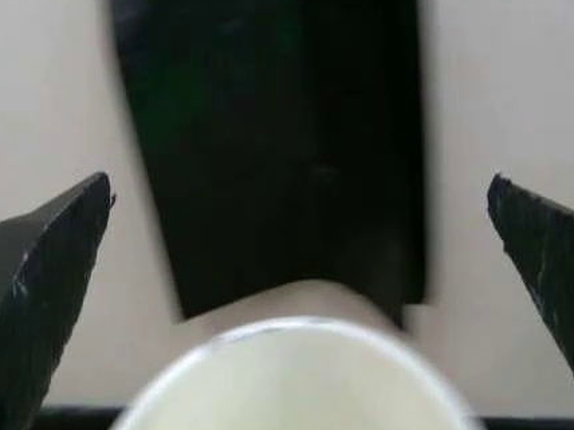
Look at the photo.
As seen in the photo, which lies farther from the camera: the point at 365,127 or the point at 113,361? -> the point at 113,361
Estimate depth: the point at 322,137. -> 43.8 centimeters
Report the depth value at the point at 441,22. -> 42.3 centimeters
